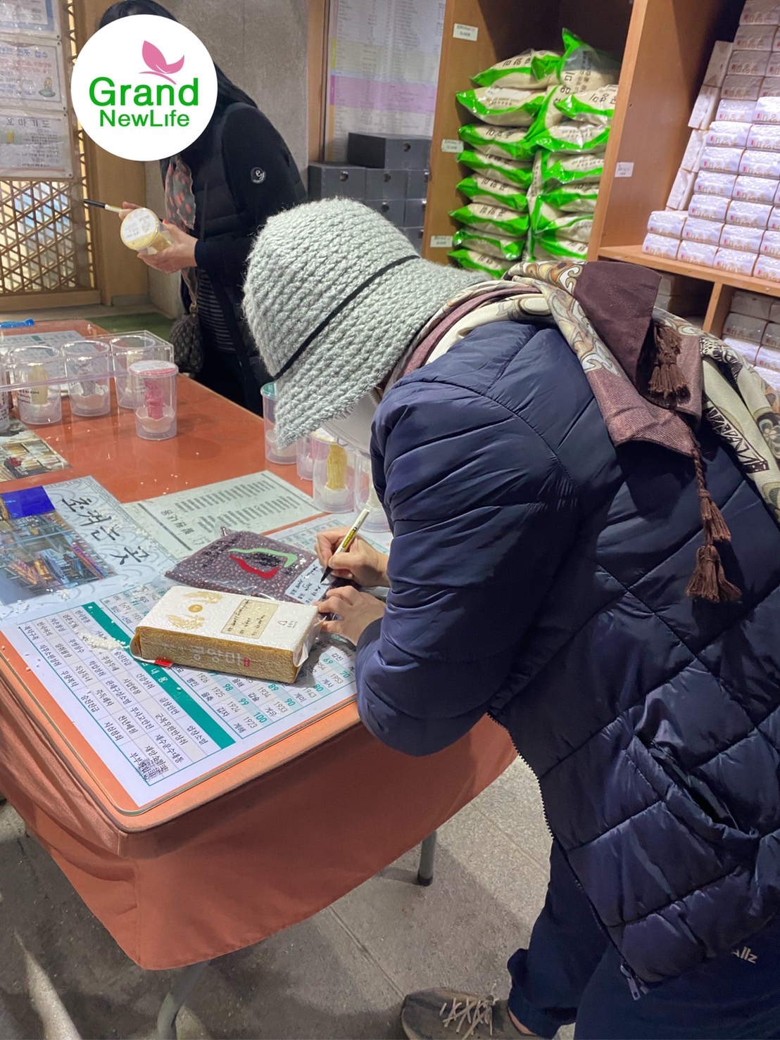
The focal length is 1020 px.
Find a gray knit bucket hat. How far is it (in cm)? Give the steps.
Position in the image: (335, 307)
Edges: (279, 442), (374, 211)
Size in the image = √((374 - 279)² + (442 - 211)²) = 250 px
True size ≈ 28.4 cm
Distance from the camera = focal length × true size / size in the image = 1020 × 28.4 / 250 = 115.9 cm
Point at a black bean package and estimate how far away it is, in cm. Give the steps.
Position in the image: (254, 569)
Edges: (179, 561), (329, 583)
Size in the image = √((329 - 179)² + (583 - 561)²) = 152 px
True size ≈ 20.8 cm
Distance from the camera = focal length × true size / size in the image = 1020 × 20.8 / 152 = 139.6 cm
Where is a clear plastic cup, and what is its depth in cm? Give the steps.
Position in the image: (332, 474)
Edges: (324, 430), (338, 511)
Size in the image = √((338 - 324)² + (511 - 430)²) = 82 px
True size ≈ 13.0 cm
Distance from the camera = focal length × true size / size in the image = 1020 × 13.0 / 82 = 161.7 cm
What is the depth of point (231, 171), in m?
1.966
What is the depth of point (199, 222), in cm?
202.9
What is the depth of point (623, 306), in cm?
103.4
